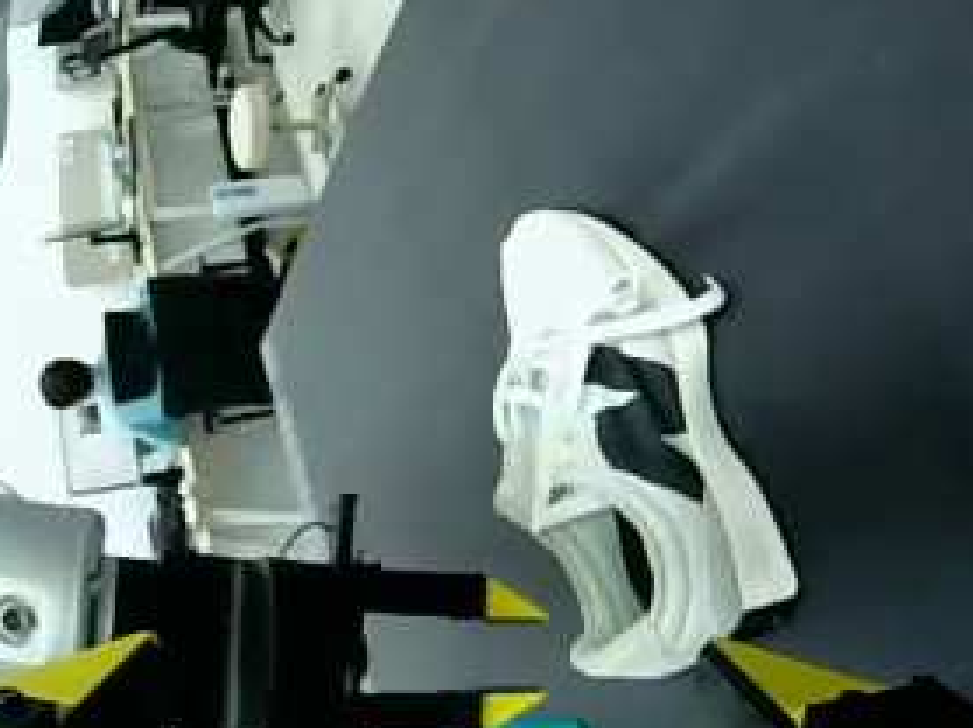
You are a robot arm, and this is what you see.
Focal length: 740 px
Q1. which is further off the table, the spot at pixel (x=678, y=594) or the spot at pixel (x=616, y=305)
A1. spot at pixel (x=678, y=594)

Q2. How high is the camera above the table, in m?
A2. 0.319

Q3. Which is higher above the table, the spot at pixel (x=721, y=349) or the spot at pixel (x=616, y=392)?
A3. spot at pixel (x=616, y=392)

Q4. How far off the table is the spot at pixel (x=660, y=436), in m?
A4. 0.049

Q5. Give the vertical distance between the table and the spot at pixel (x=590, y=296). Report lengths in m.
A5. 0.051

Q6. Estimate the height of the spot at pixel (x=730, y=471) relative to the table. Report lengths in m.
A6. 0.017

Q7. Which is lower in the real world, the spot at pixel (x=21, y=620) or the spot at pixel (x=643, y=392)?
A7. spot at pixel (x=643, y=392)

